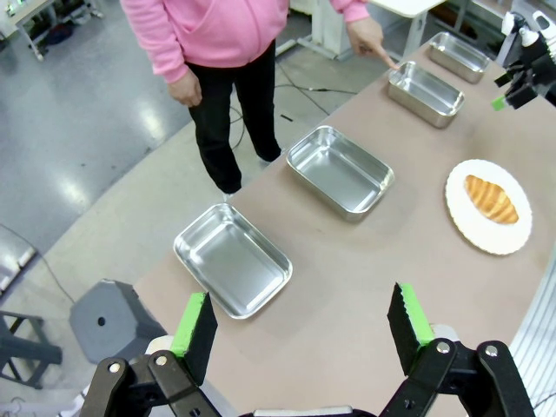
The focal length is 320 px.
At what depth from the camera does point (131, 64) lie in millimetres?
2380

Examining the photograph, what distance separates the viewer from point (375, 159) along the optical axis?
567 mm

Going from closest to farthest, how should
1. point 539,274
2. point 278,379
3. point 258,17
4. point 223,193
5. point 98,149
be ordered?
1. point 278,379
2. point 539,274
3. point 258,17
4. point 223,193
5. point 98,149

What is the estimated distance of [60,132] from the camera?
2.066 metres

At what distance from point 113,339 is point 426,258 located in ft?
3.175

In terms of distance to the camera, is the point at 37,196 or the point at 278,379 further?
the point at 37,196

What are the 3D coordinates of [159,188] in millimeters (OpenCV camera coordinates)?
(-690, -145, 1747)

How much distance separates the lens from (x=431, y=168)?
615 millimetres

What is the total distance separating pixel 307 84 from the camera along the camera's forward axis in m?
2.037

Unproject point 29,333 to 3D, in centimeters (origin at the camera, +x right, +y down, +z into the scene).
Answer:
(-141.0, 68.1, 129.1)

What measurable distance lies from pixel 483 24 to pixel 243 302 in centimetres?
380.6

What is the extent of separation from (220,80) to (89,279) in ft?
4.254

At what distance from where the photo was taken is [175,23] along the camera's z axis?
2.187 ft

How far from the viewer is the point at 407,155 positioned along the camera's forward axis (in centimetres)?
63.2

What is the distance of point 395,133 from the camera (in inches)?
26.03

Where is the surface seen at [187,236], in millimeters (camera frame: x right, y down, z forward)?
(-154, 40, 521)

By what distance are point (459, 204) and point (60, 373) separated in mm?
1897

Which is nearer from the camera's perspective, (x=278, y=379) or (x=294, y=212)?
(x=278, y=379)

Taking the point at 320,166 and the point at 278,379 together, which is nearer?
the point at 278,379

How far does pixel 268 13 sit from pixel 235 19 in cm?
11.0

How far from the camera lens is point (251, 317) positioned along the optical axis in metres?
0.504

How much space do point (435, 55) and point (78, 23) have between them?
4.433 meters

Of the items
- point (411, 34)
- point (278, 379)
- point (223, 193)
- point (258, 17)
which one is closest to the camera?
point (278, 379)
